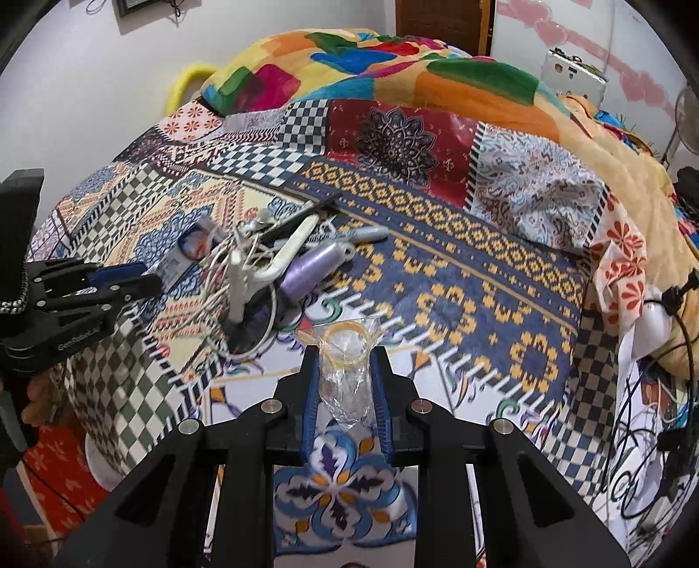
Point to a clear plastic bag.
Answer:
(345, 376)

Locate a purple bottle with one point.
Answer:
(310, 271)

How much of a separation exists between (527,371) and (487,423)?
0.143 feet

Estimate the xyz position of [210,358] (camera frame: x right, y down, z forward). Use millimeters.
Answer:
(-88, 47, 162)

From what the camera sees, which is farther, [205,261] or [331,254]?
[205,261]

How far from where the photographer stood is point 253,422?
0.070 meters

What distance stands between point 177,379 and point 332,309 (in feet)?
0.395

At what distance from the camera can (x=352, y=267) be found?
18.8cm

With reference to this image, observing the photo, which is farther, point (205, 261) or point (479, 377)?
point (205, 261)

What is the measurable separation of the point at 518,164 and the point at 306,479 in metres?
0.317

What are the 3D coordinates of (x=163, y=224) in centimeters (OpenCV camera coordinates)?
(-19.7, -7.1, 24.6)

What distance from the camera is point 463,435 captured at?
63mm

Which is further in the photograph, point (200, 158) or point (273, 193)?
point (200, 158)

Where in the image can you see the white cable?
[219, 262]

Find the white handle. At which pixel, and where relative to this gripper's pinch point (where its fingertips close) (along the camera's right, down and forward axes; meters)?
(288, 254), offset (-0.033, -0.058, 0.033)

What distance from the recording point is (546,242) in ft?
0.704

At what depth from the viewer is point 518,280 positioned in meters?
0.169

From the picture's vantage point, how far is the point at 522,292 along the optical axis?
164 mm

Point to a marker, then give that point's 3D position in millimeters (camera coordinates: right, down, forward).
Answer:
(354, 235), at (9, -38, 190)

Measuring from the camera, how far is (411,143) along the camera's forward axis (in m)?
0.279

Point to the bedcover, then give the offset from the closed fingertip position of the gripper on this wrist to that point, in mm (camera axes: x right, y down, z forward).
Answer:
[481,306], offset (92, -25, 34)

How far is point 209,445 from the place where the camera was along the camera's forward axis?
6.2 centimetres

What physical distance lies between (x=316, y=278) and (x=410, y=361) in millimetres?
76
